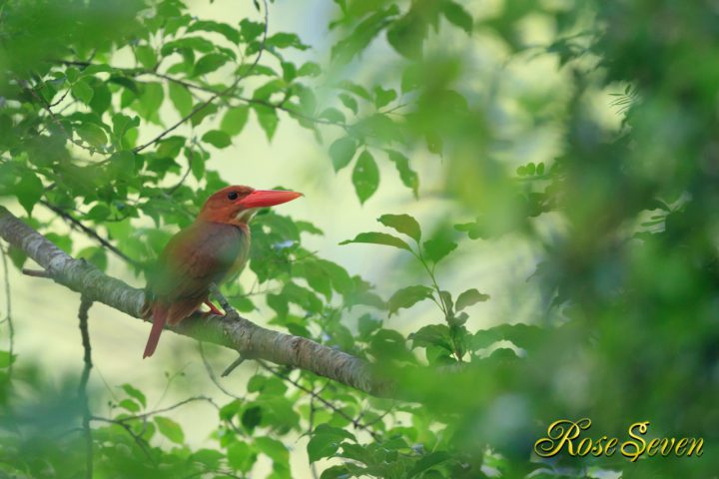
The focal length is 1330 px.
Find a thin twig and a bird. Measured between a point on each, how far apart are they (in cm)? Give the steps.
Thin twig: pixel (321, 399), depth ≈ 145.0 cm
Bird: pixel (205, 255), depth ≈ 145.9 cm
Gap in the image plane ≈ 20.1 cm
Depth gap = 145.9 - 145.0 = 0.9 cm
Straight-line distance = sqrt(gap in the image plane^2 + depth gap^2) = sqrt(20.1^2 + 0.9^2) = 20.1 cm
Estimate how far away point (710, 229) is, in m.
0.787
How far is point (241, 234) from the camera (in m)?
1.543
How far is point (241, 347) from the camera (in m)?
1.262
